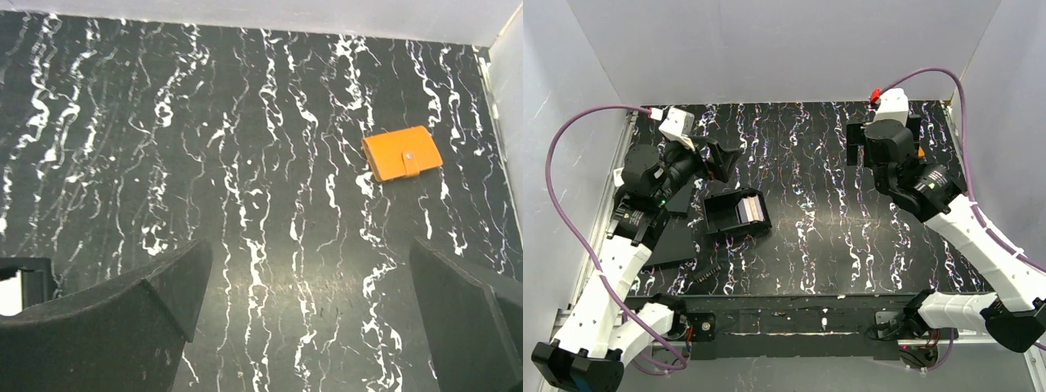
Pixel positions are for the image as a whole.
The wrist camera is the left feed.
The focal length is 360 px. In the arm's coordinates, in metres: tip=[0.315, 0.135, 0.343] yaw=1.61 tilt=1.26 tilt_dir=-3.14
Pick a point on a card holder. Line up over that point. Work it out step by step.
Card holder: at (402, 153)
Spot straight below the gripper: (282, 310)
Gap right in the image ≈ 0.172 m
Gap up in the image ≈ 0.223 m
Image right, in the arm's axes = (cos(yaw), sin(yaw)) = (cos(1.61), sin(1.61)) = (-0.039, 0.999)
Image up, in the arm's axes = (-sin(yaw), cos(yaw)) = (-0.999, -0.039)
Move = gap right × image right + gap up × image up = 0.172 × (-0.039, 0.999) + 0.223 × (-0.999, -0.039) = (-0.229, 0.163) m
Goal = tip + move = (0.315, 0.135) + (-0.229, 0.163) = (0.086, 0.298) m
Distance to move = √((-0.229)² + 0.163²) = 0.281 m
Lined up before the move (within 0.02 m)? 0.281 ≥ 0.02, so no
